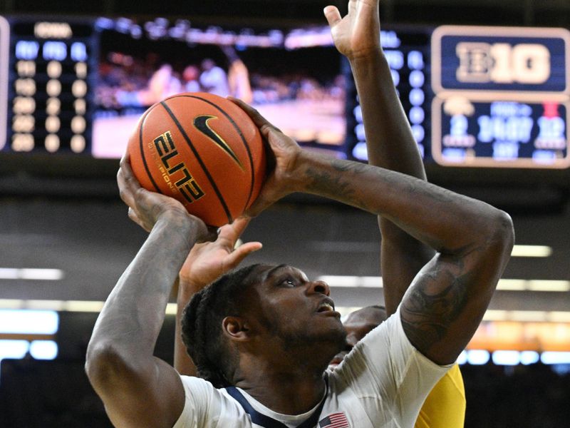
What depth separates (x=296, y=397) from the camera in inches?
169

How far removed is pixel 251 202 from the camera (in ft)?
14.8

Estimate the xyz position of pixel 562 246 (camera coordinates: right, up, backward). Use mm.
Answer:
(2641, -309, -17875)

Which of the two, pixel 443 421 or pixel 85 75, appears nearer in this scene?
pixel 443 421

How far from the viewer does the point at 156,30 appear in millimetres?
11078

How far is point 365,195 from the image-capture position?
14.1 feet

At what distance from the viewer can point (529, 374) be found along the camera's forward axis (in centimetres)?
1711

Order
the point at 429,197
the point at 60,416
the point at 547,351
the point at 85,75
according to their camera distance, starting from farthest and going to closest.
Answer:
the point at 547,351 → the point at 60,416 → the point at 85,75 → the point at 429,197

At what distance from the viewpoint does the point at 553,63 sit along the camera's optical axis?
1116cm

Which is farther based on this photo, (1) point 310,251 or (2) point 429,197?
(1) point 310,251

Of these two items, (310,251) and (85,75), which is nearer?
(85,75)

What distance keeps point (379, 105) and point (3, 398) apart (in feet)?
39.0

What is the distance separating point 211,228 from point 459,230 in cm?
62

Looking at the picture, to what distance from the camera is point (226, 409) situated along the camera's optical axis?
4.12m

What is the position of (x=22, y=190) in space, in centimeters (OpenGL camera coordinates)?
(-198, 17, -1416)

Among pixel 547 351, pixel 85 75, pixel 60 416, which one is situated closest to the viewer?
pixel 85 75

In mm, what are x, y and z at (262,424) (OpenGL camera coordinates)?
(-49, -464, -4137)

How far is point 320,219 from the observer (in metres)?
16.8

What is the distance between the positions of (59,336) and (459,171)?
30.9 ft

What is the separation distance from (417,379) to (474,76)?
7.04 m

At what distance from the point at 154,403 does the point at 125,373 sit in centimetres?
13

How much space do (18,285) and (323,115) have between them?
8.89 m

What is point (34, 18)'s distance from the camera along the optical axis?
36.0 ft
